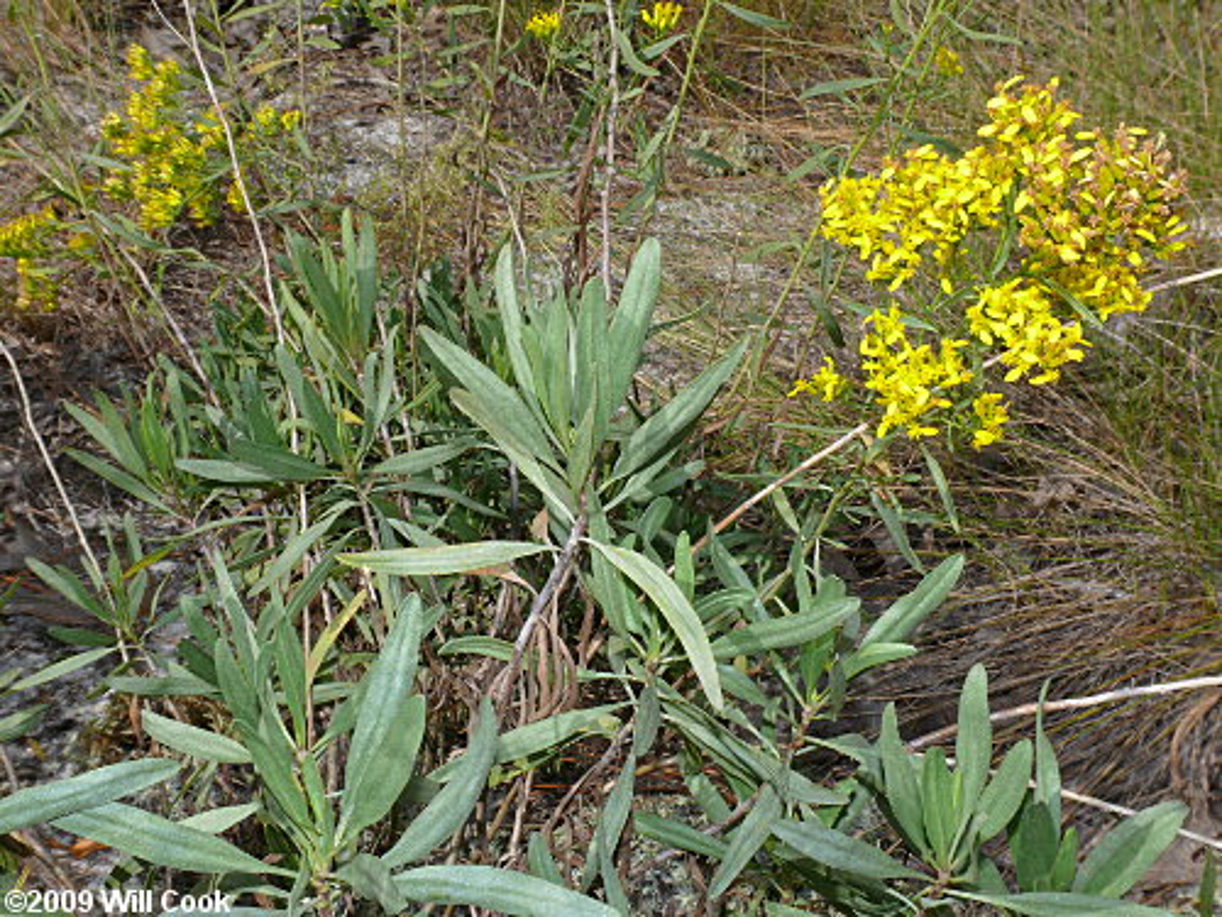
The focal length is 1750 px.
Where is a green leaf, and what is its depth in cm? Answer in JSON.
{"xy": [384, 727], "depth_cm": 44.3}
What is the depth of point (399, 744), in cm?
43.6
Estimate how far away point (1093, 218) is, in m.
0.52
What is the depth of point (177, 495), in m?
0.63
